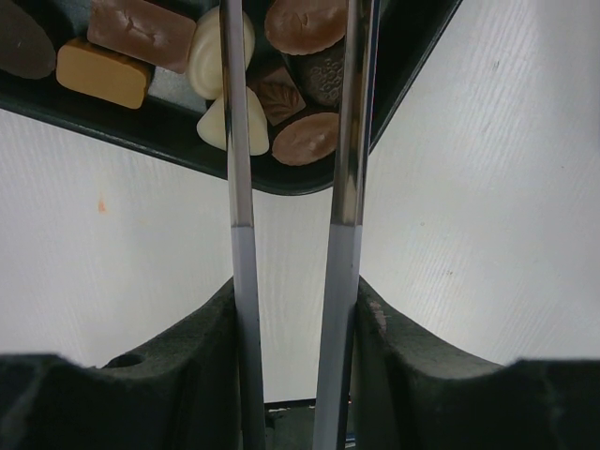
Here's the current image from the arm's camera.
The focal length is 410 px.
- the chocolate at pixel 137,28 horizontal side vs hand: Left.
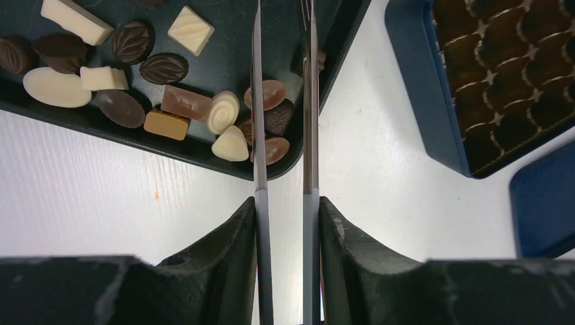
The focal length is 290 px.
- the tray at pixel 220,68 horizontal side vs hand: Left.
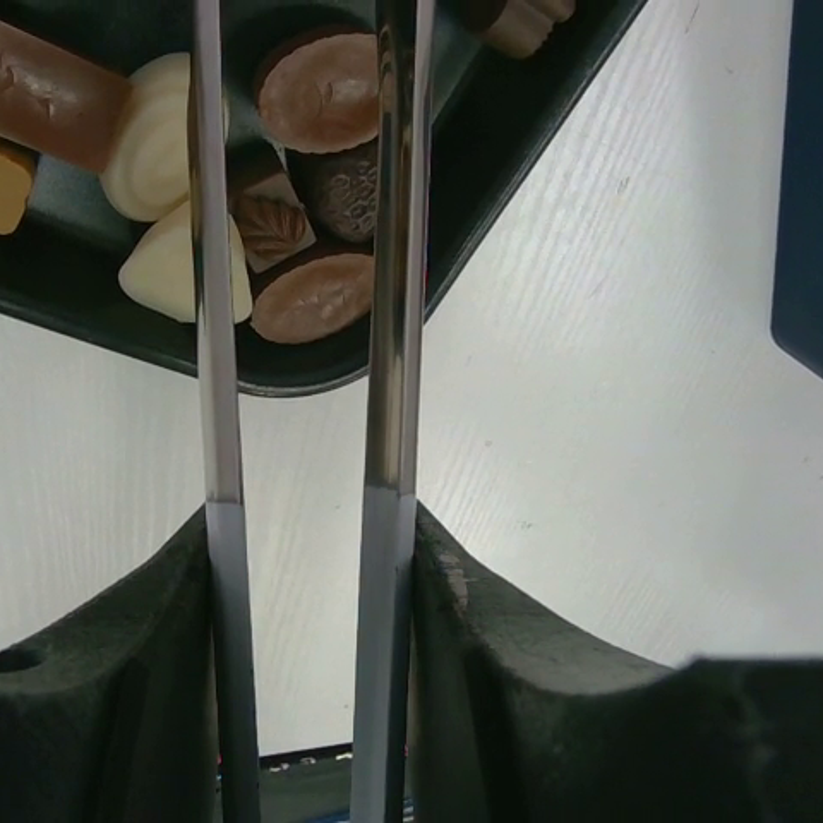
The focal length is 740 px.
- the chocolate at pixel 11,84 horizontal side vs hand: Left.
